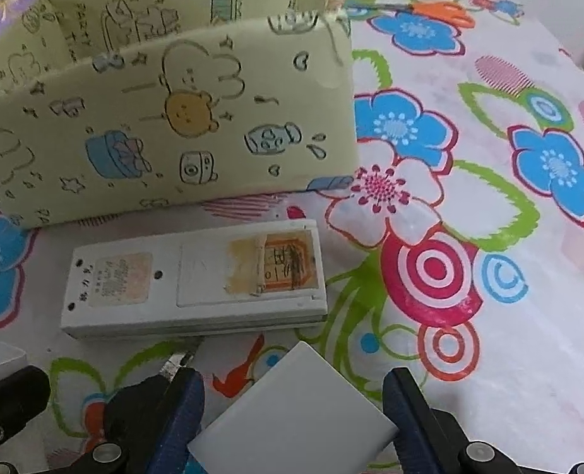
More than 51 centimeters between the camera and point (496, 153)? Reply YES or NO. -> NO
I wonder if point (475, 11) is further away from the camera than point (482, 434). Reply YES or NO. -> YES
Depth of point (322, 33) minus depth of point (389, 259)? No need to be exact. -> About -6 centimeters
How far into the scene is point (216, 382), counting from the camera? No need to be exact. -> About 15 centimeters
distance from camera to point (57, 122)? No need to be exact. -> About 14 centimeters
